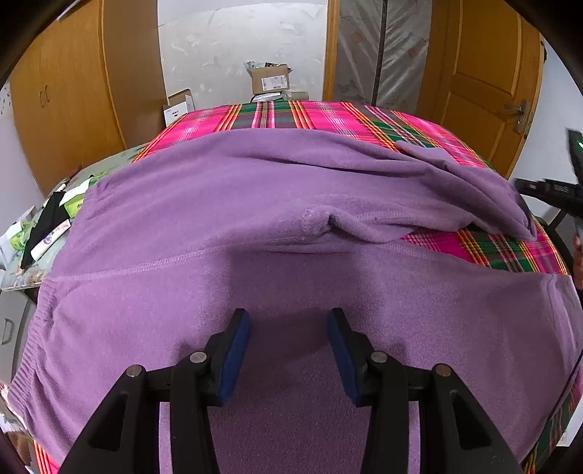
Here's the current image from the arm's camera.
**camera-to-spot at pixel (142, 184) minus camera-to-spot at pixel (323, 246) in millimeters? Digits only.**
64

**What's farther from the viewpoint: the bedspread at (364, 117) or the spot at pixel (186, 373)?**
bedspread at (364, 117)

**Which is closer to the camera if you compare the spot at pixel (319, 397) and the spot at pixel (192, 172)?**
spot at pixel (319, 397)

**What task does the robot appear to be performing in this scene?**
Spreading or folding a purple cloth

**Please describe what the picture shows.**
A large, partly folded purple cloth lies over a colorful striped cover, with black gripper fingers in the foreground, another gripper at the right edge, and wooden panels and a small cardboard box in the background.

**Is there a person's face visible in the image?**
No

